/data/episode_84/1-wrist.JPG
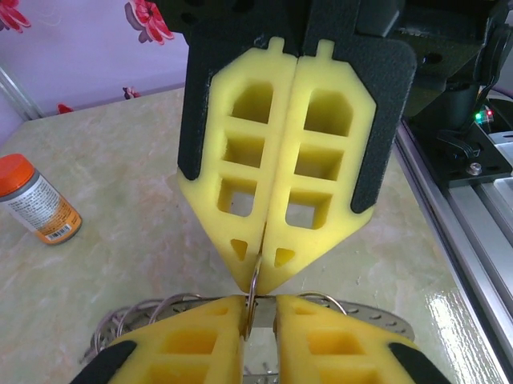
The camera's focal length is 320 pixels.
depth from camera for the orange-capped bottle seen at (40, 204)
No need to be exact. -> 35 cm
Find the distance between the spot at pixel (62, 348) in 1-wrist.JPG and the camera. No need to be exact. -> 29 cm
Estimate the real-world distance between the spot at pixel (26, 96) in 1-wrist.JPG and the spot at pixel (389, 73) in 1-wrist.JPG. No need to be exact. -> 87 cm
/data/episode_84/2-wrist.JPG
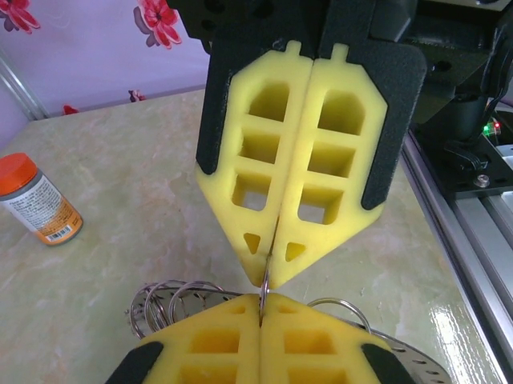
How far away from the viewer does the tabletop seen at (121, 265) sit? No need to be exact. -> 35 cm
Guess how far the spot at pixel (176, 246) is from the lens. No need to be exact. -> 35 cm
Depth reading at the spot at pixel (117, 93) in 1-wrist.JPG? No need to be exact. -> 71 cm
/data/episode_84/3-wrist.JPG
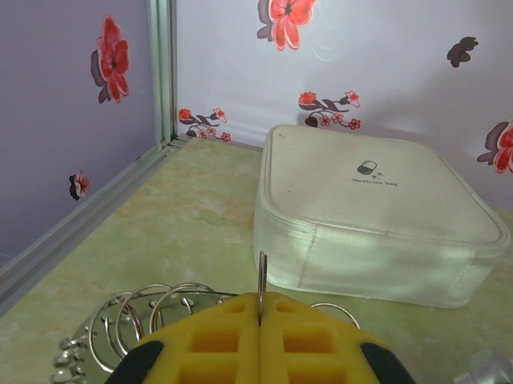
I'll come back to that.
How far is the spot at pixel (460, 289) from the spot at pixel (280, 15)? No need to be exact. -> 45 cm
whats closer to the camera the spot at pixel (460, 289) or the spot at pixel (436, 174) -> the spot at pixel (460, 289)
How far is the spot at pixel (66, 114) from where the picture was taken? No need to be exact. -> 40 cm
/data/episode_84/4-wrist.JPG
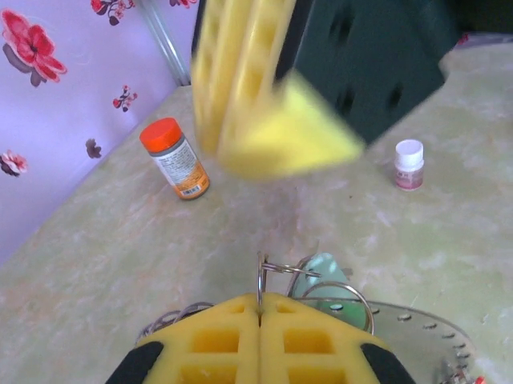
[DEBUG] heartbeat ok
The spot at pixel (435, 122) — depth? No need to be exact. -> 41 cm
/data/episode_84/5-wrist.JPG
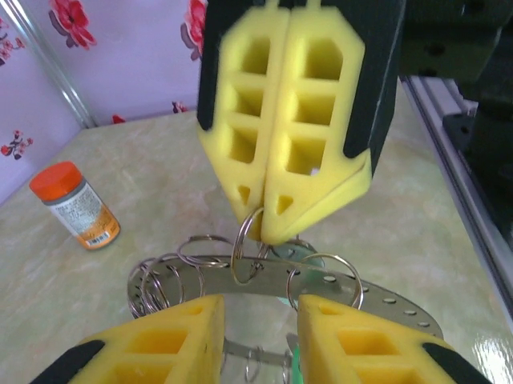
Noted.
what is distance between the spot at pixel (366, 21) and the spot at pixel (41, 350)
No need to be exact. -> 39 cm
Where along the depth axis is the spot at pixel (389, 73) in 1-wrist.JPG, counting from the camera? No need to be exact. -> 7 cm
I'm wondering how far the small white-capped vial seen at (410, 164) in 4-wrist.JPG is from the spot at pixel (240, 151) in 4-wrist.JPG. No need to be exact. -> 28 cm
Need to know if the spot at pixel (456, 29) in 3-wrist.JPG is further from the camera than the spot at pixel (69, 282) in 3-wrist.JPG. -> yes
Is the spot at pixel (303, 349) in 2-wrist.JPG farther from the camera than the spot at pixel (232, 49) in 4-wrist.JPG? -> no
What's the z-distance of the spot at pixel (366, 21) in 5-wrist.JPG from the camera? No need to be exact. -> 7 cm
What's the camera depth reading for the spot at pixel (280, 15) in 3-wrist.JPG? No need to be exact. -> 50 cm
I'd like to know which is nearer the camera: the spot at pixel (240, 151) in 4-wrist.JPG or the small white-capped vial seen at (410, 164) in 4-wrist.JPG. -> the spot at pixel (240, 151) in 4-wrist.JPG
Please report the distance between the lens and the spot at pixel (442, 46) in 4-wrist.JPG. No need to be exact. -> 9 cm
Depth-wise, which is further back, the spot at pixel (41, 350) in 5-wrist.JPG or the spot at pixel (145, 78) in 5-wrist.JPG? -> the spot at pixel (145, 78) in 5-wrist.JPG
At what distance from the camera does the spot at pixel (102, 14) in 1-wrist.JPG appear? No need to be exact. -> 60 cm
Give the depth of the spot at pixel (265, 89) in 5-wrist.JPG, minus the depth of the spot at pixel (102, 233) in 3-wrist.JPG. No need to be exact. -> -29 cm
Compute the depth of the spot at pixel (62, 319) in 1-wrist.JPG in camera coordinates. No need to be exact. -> 31 cm
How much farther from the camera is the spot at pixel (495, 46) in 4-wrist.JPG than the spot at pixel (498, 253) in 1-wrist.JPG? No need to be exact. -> 22 cm
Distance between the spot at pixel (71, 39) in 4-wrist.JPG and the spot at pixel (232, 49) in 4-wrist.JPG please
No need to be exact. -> 66 cm
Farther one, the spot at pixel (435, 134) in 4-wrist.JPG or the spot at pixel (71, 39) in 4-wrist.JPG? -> the spot at pixel (71, 39) in 4-wrist.JPG
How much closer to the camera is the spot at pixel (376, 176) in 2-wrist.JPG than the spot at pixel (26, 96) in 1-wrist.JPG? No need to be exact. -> 63 cm
